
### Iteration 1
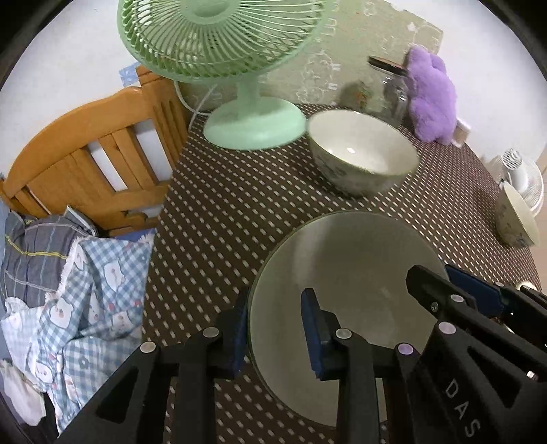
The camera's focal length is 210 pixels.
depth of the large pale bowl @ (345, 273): 133 mm
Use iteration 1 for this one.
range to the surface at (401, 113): 260 mm
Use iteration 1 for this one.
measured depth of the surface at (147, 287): 172 mm

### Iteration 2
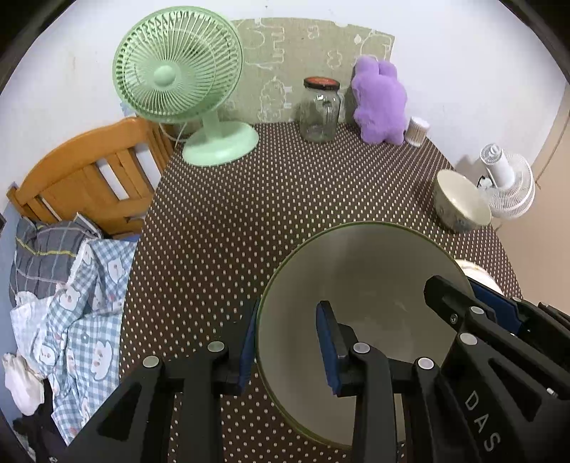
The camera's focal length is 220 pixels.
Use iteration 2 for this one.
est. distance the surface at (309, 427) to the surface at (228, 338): 55 mm
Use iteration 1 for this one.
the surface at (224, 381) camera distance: 134 mm
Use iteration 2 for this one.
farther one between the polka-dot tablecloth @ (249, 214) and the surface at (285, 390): The polka-dot tablecloth @ (249, 214)
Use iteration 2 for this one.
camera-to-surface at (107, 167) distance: 467 mm
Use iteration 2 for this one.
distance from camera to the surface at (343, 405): 100 mm
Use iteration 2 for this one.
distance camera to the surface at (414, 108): 457 mm
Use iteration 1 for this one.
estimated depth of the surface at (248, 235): 204 mm
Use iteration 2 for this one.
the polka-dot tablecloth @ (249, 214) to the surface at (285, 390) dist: 268 mm
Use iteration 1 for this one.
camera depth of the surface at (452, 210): 228 mm
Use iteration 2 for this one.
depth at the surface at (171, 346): 216 mm
